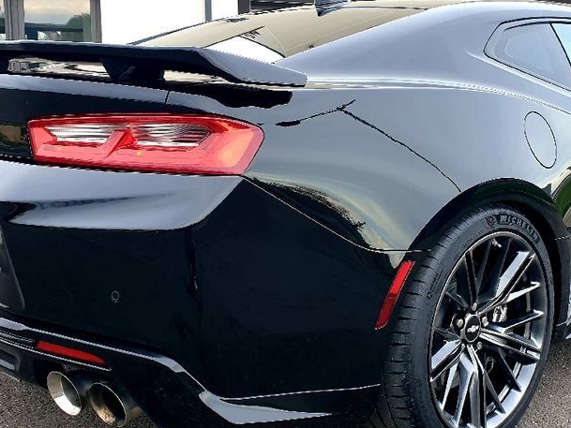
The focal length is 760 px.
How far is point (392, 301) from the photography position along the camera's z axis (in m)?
2.00

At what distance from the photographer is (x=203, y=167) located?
1.76m

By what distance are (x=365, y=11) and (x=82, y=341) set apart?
59.4 inches

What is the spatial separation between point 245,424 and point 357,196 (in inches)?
24.7

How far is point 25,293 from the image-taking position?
1932 millimetres

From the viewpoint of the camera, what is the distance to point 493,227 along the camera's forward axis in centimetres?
225

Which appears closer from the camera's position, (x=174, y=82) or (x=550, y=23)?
(x=174, y=82)

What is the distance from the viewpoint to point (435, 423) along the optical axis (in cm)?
213

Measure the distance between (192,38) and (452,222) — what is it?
1.28 metres

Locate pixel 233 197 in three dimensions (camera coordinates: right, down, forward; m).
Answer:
(-0.12, -0.04, 1.75)

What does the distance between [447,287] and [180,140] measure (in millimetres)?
906

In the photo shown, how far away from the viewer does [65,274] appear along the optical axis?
6.09 ft

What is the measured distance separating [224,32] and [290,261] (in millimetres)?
1268

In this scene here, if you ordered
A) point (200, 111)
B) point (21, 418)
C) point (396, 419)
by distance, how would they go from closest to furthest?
point (200, 111) < point (396, 419) < point (21, 418)

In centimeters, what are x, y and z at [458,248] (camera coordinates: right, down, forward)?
(49, 10, 213)

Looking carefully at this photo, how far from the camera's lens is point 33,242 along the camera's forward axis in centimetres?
189

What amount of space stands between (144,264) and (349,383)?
0.63 meters

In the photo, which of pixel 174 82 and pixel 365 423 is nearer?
pixel 174 82

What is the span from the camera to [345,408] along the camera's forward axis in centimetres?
201

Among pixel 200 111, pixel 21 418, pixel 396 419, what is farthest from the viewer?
pixel 21 418

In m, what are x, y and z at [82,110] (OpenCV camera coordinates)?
(-0.48, -0.25, 1.86)

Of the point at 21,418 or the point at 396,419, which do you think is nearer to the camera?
the point at 396,419

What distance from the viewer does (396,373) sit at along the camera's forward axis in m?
2.03
